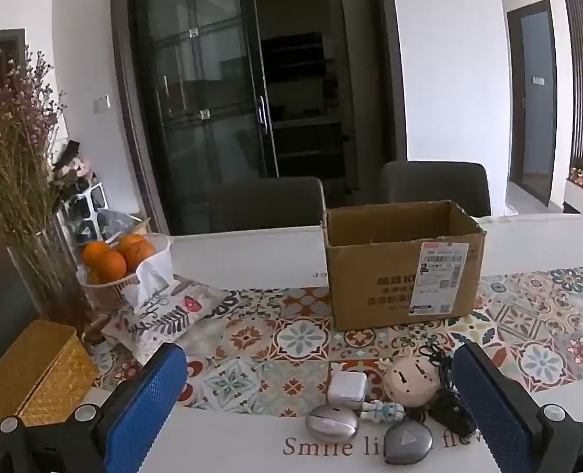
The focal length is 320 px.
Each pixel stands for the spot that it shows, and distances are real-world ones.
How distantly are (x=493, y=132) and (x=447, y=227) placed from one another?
129.5 cm

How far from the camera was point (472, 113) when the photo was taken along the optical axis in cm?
139.3

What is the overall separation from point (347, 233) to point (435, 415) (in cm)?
34.7

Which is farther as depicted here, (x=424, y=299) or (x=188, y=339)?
(x=188, y=339)

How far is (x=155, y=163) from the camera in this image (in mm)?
1888

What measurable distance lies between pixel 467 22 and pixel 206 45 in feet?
4.59

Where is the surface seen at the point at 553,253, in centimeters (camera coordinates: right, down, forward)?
(61.5, 3.0, 57.3)

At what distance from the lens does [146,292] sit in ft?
1.70

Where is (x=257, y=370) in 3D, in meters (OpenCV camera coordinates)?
(-0.052, 0.197, 0.444)

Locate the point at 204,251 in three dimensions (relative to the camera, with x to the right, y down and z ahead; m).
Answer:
(-0.234, 0.038, 0.846)

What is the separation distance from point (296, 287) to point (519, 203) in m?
3.06

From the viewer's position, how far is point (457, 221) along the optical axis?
500 mm

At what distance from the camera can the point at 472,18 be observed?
3.816ft

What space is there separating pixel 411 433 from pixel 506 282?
0.40 metres

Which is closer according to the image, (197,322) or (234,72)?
(197,322)

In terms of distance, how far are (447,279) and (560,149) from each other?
2919mm

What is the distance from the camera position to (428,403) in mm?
325

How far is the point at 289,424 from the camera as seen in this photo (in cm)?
35.2

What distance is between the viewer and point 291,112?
3052 millimetres

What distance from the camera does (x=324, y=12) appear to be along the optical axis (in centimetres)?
200.0

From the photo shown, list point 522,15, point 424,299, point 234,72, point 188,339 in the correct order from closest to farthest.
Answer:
point 424,299 < point 188,339 < point 234,72 < point 522,15

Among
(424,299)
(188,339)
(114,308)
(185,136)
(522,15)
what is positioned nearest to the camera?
(424,299)

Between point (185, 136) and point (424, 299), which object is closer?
point (424, 299)
